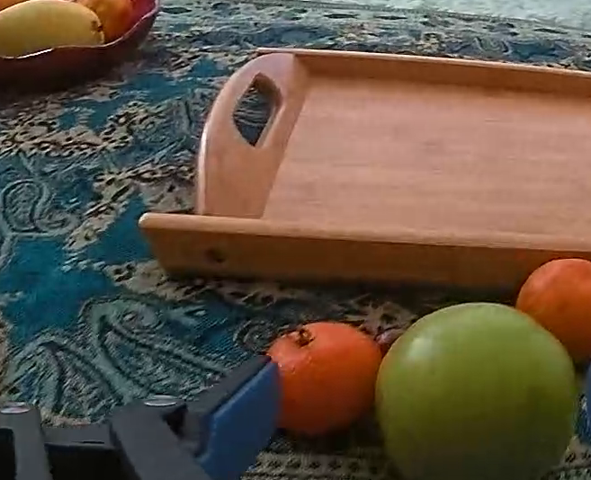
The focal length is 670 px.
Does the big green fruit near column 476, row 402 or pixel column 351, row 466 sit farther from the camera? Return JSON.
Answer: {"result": "pixel column 351, row 466"}
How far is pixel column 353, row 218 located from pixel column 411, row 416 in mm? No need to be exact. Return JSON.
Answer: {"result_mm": 149}
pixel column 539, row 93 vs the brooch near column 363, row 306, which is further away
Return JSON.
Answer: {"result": null}
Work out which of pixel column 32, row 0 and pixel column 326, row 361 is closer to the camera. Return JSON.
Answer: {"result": "pixel column 326, row 361"}
